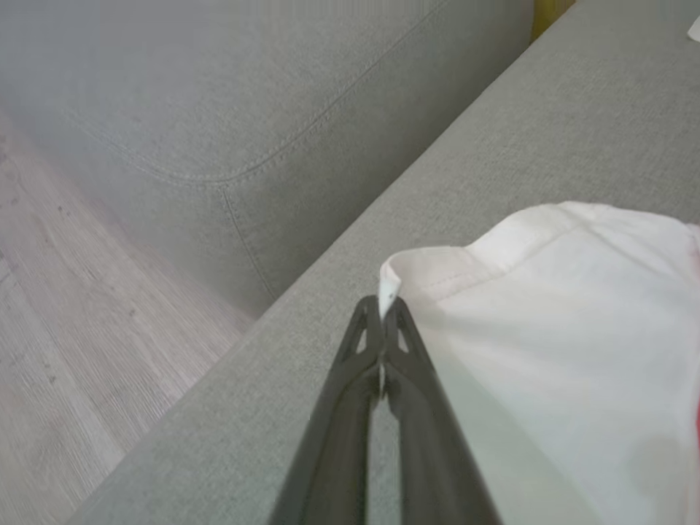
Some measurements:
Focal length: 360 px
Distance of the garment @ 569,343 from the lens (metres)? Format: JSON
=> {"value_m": 0.142}
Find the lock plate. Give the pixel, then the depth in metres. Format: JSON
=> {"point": null, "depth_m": null}
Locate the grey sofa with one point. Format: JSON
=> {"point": [533, 138]}
